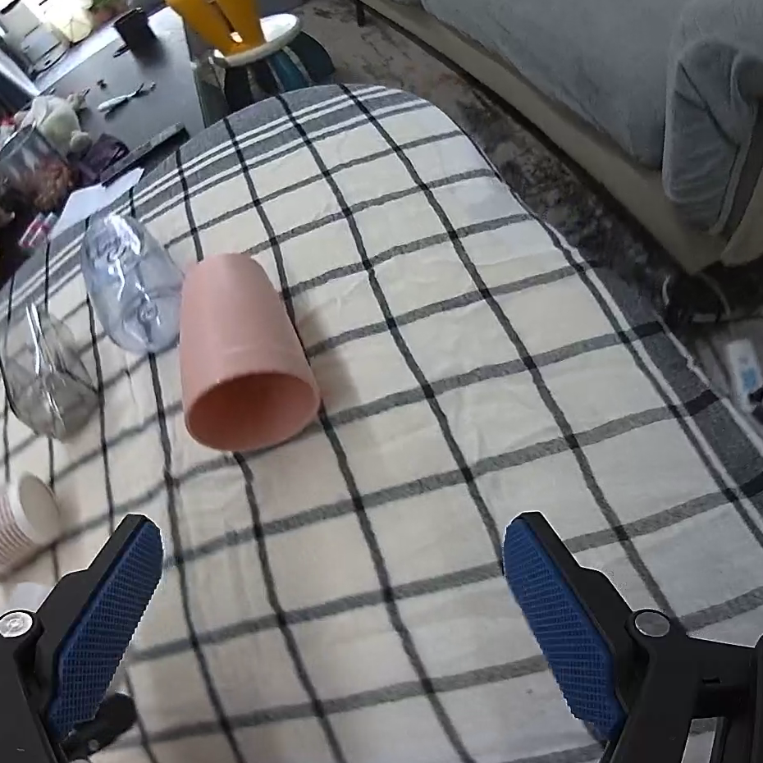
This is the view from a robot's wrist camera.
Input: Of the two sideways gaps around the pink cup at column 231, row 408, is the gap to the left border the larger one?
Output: no
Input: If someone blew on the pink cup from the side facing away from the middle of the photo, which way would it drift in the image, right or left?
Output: right
